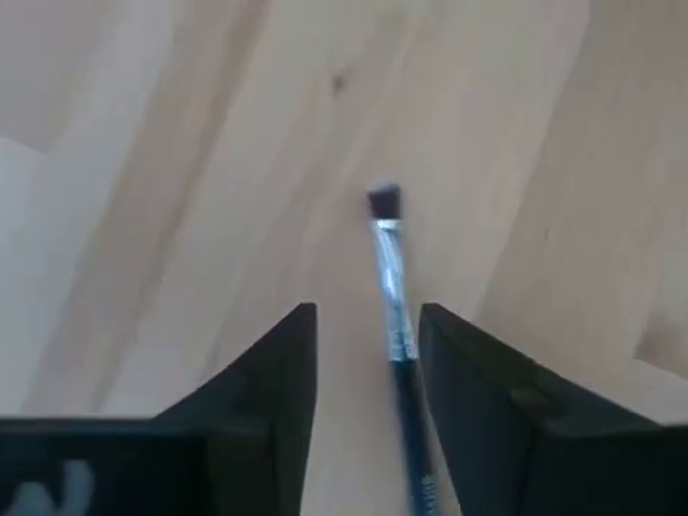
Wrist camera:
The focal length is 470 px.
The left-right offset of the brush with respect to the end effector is 1.0 cm right.
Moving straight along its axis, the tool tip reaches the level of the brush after 5.5 cm.
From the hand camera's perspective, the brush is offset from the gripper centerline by 2.1 cm up.
